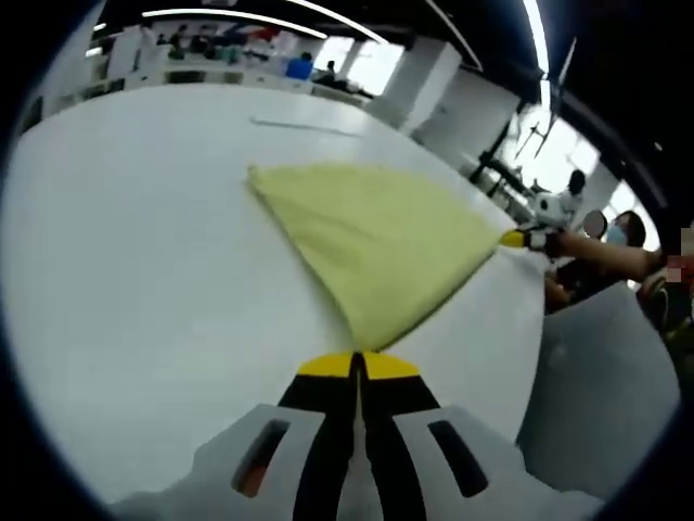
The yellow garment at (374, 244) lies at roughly 0.199 m from the camera.
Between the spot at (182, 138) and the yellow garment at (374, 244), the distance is 0.296 m.
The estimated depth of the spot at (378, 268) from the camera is 0.179 m.
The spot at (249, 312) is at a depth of 0.118 m.
